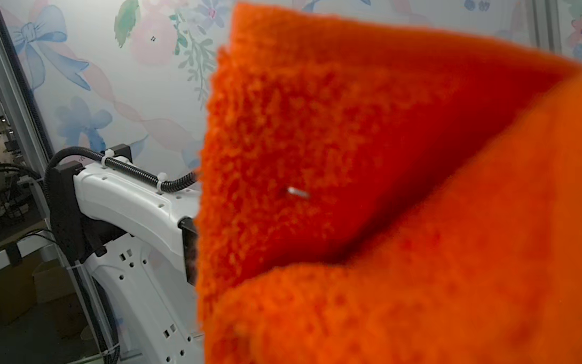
How far is pixel (x=206, y=177) from me, looking through this camera (centimeters)? Round it.
Maybe 7 cm.
What distance separates pixel (x=140, y=298) from the camera (centimeters)? Round it.
Pixel (x=140, y=298) sits about 43 cm away.
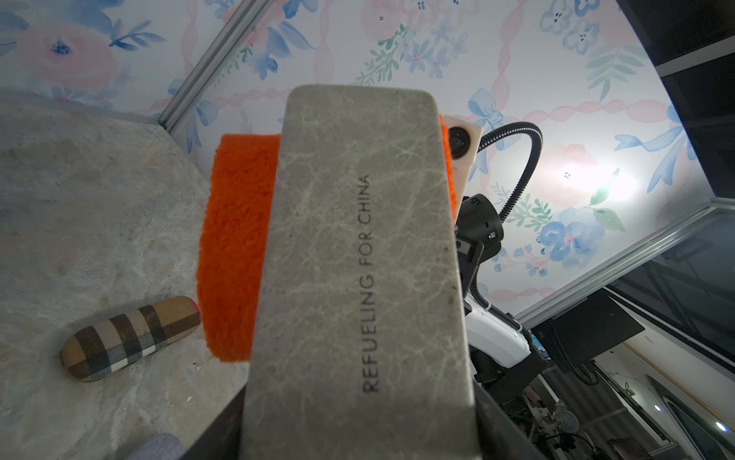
How far is pixel (x=102, y=24) from me, looking through this camera (centimeters)? Round it.
Maybe 47 cm.
What distance separates pixel (x=488, y=185) from the camera (centimeters)? Round it.
Pixel (x=488, y=185) sits about 65 cm away.
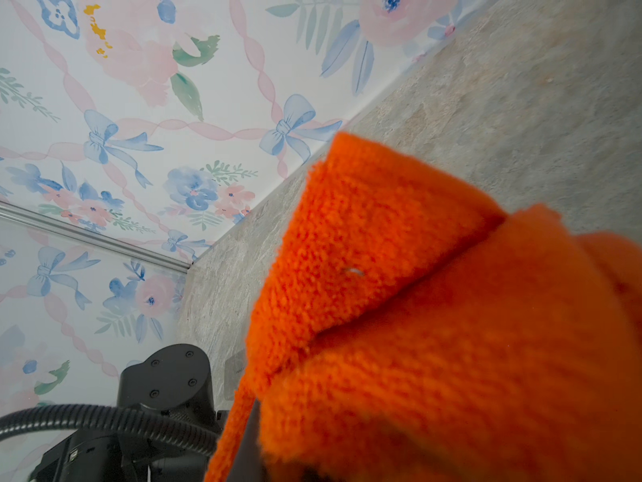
How far is pixel (x=434, y=82) from me, looking through this camera (centimeters)? Round it.
Maybe 42 cm.
What distance separates pixel (x=222, y=119) from the camera (centimeters)? Round it.
Pixel (x=222, y=119) sits about 53 cm away.
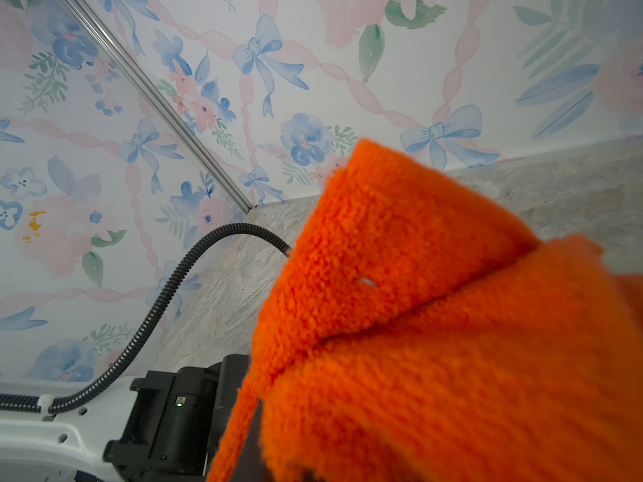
How far is pixel (x=537, y=127) from me, looking through this camera (centimeters)? Round it.
Maybe 49 cm.
What distance separates pixel (x=84, y=236) from the camera (centimeters)? Round it.
Pixel (x=84, y=236) sits about 63 cm away.
